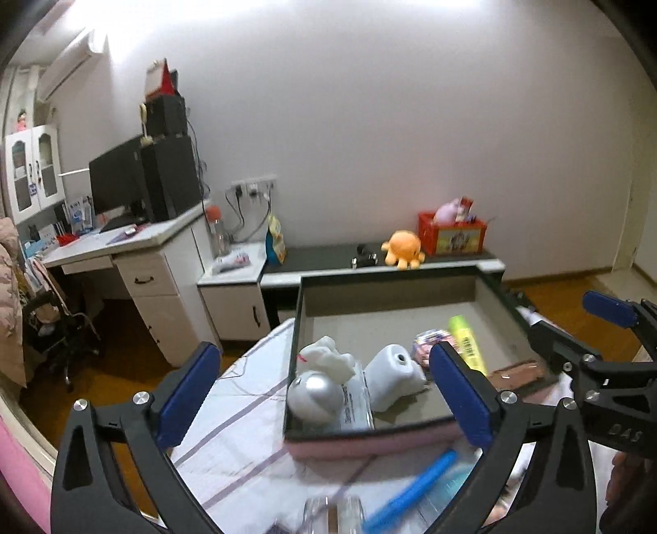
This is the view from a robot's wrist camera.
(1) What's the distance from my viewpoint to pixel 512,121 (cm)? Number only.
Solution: 97.3
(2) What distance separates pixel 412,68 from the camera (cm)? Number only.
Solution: 90.0
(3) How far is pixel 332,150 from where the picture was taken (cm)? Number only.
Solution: 113.0
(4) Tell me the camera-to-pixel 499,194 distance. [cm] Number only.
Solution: 119.7
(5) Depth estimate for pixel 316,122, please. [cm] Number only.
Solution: 106.1
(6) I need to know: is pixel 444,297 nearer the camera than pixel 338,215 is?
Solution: yep
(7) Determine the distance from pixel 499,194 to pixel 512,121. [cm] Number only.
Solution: 48.0
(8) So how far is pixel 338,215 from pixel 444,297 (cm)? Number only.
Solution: 99.1
